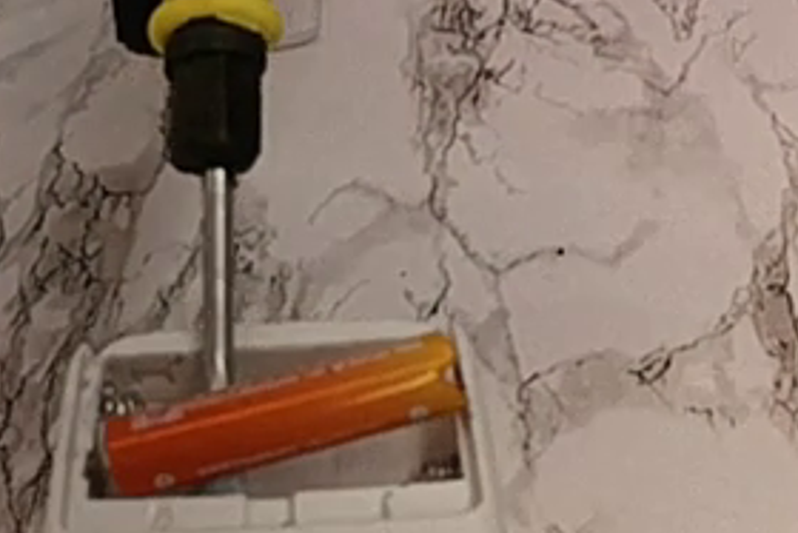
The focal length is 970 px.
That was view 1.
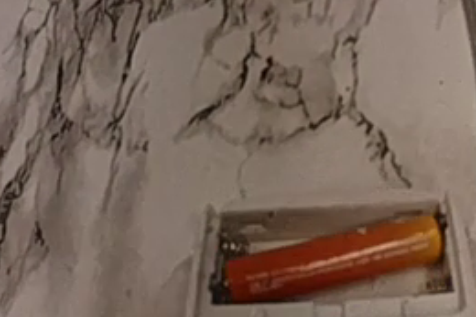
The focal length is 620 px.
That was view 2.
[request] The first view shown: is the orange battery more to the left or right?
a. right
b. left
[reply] b
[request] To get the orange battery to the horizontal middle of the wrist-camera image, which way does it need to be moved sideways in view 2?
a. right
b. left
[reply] b
